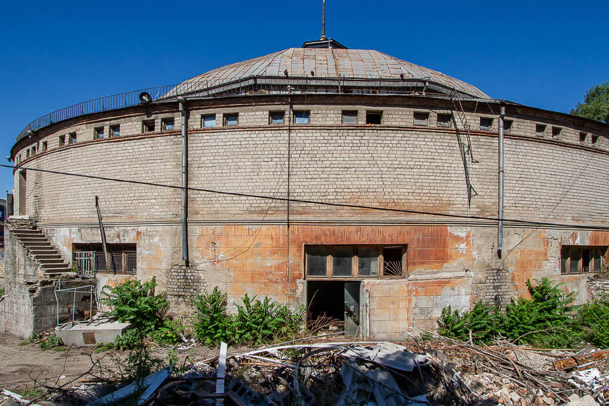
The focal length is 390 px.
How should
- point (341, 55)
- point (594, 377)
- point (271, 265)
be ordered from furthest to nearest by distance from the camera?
point (341, 55)
point (271, 265)
point (594, 377)

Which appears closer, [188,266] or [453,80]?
[188,266]

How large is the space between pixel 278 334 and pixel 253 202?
146 inches

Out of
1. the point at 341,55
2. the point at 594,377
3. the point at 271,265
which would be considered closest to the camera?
the point at 594,377

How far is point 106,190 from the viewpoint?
1277 centimetres

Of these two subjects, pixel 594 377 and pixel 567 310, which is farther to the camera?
pixel 567 310

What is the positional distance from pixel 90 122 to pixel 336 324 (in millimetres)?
10595

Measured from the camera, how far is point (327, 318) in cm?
1176

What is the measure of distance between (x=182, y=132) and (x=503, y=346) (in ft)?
35.5

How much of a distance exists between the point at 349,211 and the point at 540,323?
6.37 meters

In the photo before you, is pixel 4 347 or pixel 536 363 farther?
pixel 4 347

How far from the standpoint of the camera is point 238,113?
38.5ft

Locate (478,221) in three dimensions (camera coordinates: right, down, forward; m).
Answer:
(5.20, 0.53, 11.54)

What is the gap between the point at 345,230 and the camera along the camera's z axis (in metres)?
11.0

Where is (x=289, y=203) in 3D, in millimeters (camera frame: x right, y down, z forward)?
(-442, 22, 11169)

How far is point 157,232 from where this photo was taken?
11996mm

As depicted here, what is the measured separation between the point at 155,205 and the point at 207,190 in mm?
1928

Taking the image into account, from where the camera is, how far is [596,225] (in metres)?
13.3

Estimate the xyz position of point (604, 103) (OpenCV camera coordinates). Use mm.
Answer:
(22869, -7583, 29167)

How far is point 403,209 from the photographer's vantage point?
439 inches

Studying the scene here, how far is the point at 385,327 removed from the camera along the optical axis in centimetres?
1093

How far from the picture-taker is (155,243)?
12.0 m

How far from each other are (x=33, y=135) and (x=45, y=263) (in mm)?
5562
